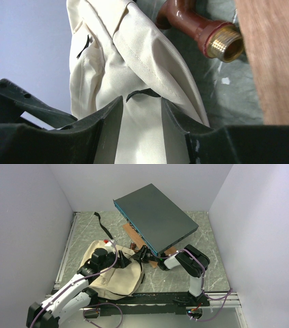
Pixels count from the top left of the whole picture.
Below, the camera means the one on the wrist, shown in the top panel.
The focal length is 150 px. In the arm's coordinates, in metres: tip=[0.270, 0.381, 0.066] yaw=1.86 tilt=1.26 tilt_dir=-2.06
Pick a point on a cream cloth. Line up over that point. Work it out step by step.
Cream cloth: at (136, 68)
Going straight down, the gripper lands at: (152, 98)
Error right in the image: about -0.003 m
Error up in the image: about 0.031 m
Image right, in the arm's axes = (cos(yaw), sin(yaw)) = (cos(1.86), sin(1.86)) = (-0.285, 0.958)
Image up, in the arm's axes = (-sin(yaw), cos(yaw)) = (-0.958, -0.285)
Move = error right * image right + error up * image up = -0.003 * (-0.285, 0.958) + 0.031 * (-0.958, -0.285) = (-0.029, -0.012) m
Goal = tip + move = (0.270, 0.381) + (-0.029, -0.012) = (0.241, 0.369) m
Distance to move = sqrt((-0.029)^2 + (-0.012)^2) = 0.031 m
Lined up to begin with (within 0.02 m)? 0.031 >= 0.02, so no
